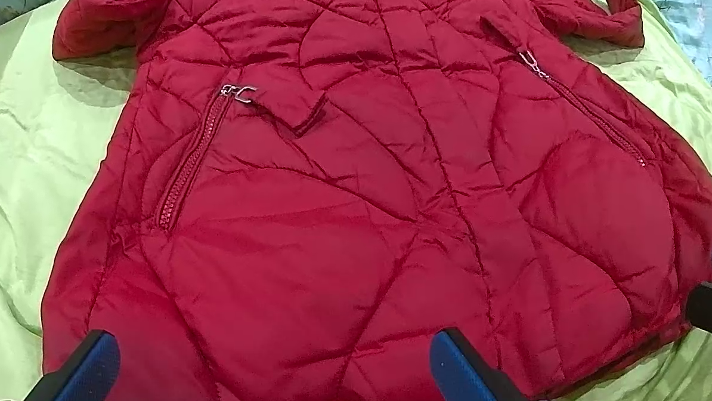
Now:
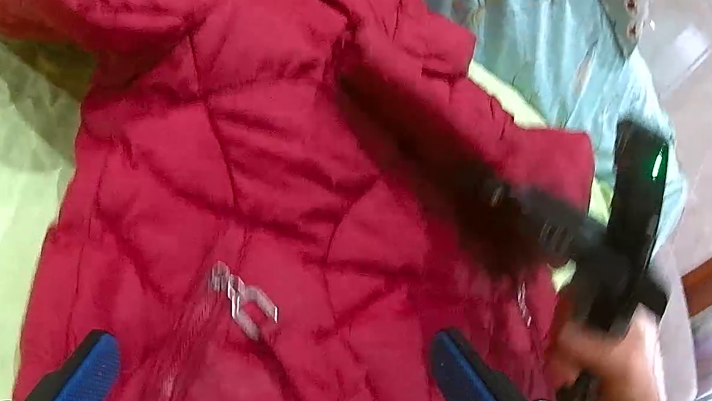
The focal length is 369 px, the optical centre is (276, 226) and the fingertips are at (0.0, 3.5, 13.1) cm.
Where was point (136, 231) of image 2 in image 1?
[171, 81]
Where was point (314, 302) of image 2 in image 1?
[293, 84]
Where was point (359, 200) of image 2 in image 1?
[312, 25]
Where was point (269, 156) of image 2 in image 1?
[236, 26]
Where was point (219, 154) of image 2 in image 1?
[213, 41]
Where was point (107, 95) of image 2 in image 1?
[146, 46]
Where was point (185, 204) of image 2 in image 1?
[197, 64]
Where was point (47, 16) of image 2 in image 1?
[101, 21]
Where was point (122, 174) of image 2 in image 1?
[159, 65]
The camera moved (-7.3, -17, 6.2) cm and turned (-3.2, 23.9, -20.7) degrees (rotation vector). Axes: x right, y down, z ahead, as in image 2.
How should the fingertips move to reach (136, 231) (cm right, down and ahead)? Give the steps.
Match in image 1: (171, 81)
Lens distortion: too large to triangulate
Estimated depth ≈ 15.5 cm
Right of the camera ≈ -6.2 cm
Down from the camera ≈ 0.2 cm
Offset = (right, down, depth) - fingertips = (-6.2, 0.2, 15.5) - (0.0, 3.5, 13.1) = (-6.2, -3.3, 2.4) cm
Between the fingers? no
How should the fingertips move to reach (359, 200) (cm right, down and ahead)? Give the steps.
Match in image 1: (312, 25)
Lens distortion: too large to triangulate
Estimated depth ≈ 21.6 cm
Right of the camera ≈ 5.0 cm
Down from the camera ≈ -1.6 cm
Offset = (right, down, depth) - fingertips = (5.0, -1.6, 21.6) - (0.0, 3.5, 13.1) = (5.0, -5.1, 8.5) cm
Between the fingers? no
